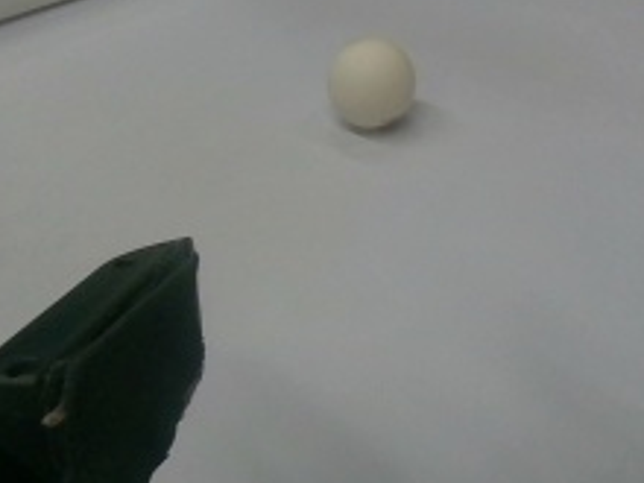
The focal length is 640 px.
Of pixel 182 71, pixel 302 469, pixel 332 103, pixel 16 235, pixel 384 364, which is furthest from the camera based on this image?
pixel 182 71

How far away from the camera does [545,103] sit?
30.0 centimetres

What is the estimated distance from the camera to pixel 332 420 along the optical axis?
184mm

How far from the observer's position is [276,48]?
37.4 centimetres

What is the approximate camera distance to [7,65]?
15.26 inches

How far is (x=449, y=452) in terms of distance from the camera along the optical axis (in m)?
0.172

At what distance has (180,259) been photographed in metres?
0.080

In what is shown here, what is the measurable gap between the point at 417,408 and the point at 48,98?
269 millimetres

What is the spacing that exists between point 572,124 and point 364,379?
0.168 metres

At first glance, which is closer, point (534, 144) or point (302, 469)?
point (302, 469)

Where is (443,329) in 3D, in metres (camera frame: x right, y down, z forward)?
(0.040, 0.029, 0.204)

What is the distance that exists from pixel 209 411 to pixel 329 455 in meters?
0.039

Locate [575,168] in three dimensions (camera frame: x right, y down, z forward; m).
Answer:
(0.108, -0.031, 0.259)

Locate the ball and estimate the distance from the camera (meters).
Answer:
(370,83), 0.270 meters

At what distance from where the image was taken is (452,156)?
27.6 centimetres

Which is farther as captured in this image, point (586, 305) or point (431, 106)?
point (431, 106)

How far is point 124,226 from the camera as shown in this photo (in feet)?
0.864

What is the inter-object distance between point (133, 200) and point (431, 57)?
17.8 cm
